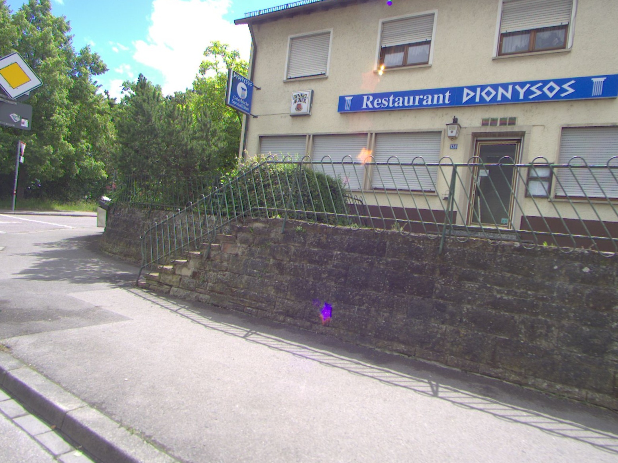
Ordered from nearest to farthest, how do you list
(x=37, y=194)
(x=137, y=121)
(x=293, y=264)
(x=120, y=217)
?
(x=293, y=264) < (x=137, y=121) < (x=120, y=217) < (x=37, y=194)

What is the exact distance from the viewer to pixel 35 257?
9151 mm

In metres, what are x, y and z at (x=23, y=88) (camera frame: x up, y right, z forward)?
(1.72, -3.57, 5.18)

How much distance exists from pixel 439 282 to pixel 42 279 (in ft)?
21.8

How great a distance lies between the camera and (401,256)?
16.0ft

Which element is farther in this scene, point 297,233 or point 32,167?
point 32,167

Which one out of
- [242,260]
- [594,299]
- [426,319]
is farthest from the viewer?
[242,260]

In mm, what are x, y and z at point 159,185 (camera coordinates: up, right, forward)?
(1111, -3765, 10247)

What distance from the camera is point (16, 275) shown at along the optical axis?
7.11 meters

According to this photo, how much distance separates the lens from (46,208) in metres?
25.9

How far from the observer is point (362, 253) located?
5.14 m

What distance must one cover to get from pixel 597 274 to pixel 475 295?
117 cm

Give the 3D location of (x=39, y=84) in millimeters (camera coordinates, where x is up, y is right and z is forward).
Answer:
(1807, -3442, 5297)

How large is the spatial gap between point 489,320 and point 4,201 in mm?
31439

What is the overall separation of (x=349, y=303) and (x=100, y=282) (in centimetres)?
478

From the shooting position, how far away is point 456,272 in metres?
4.51

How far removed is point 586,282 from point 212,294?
16.6 ft

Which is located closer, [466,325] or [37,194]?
[466,325]

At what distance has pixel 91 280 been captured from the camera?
7.33m

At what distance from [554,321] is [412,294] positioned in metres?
1.51

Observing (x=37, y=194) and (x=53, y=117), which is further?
(x=37, y=194)

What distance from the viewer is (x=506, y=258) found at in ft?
14.0

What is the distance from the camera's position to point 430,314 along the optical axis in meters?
4.50
